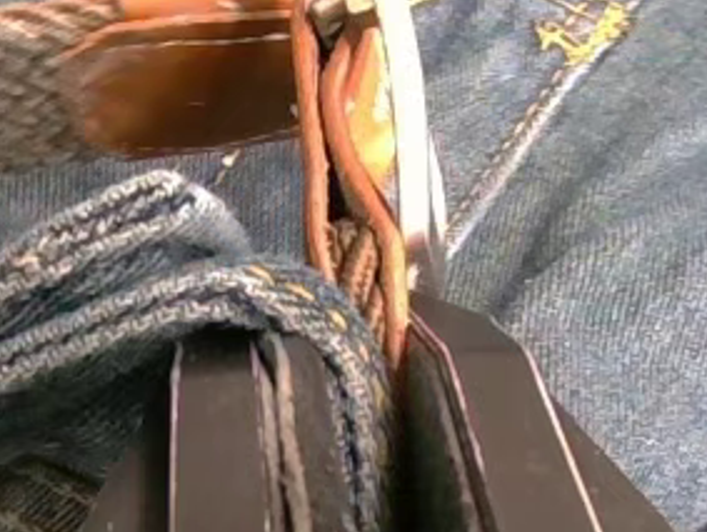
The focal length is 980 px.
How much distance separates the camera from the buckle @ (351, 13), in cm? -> approximately 10.2 cm
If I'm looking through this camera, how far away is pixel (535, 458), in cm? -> approximately 6.8 cm
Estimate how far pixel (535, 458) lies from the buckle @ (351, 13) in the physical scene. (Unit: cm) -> approximately 5.3 cm
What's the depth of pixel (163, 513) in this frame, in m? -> approximately 0.064 m
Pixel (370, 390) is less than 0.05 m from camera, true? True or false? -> false
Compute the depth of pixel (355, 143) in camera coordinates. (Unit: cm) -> approximately 10.0 cm
